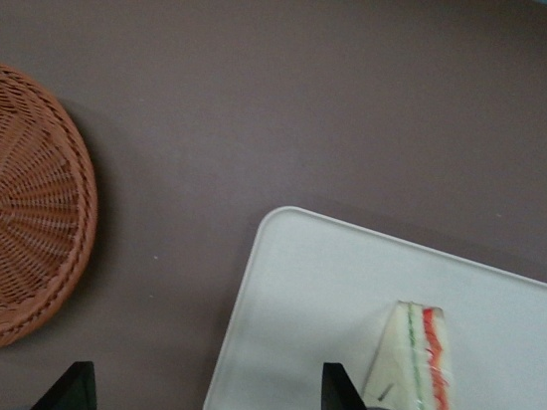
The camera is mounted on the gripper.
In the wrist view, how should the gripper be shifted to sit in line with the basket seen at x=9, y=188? 0.236 m left / 0.069 m up
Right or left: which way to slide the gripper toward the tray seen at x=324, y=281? right
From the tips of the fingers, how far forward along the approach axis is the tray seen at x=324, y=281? around 0.246 m
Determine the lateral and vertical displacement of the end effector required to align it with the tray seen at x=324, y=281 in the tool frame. 0.103 m right / 0.028 m down
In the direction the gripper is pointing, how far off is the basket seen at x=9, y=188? around 0.267 m
